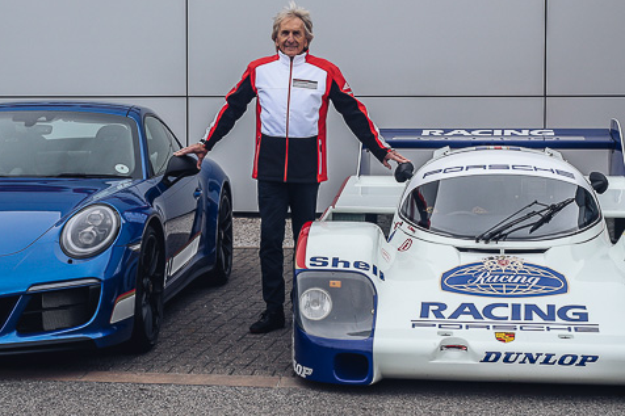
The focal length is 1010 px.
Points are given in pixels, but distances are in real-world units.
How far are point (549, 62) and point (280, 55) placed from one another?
5.62 metres

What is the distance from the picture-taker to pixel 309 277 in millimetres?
4728

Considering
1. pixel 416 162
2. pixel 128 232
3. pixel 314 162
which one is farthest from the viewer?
pixel 416 162

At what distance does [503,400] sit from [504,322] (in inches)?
13.4

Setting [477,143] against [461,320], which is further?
[477,143]

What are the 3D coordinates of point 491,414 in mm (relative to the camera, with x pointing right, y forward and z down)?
(737, 4273, 849)

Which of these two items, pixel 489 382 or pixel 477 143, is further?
pixel 477 143

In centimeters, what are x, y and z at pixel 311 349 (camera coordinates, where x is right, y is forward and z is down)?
(0, 456, 63)

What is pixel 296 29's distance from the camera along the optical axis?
5.76 meters

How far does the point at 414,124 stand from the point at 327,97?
16.5ft

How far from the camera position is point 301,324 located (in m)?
4.63

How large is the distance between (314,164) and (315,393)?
1.68 m

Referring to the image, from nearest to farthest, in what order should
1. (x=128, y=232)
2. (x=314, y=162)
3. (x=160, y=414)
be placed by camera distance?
(x=160, y=414) < (x=128, y=232) < (x=314, y=162)

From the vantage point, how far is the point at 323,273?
473 cm

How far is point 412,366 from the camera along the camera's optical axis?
448cm

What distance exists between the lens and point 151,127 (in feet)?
21.8

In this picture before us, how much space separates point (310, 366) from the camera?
459 cm

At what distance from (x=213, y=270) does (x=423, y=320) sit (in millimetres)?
3042

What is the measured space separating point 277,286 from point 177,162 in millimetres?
928

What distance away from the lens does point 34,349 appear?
457 cm

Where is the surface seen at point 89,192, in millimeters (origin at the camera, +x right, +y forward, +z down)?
(-1171, 5282, -82)

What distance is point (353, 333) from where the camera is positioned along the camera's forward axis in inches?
180
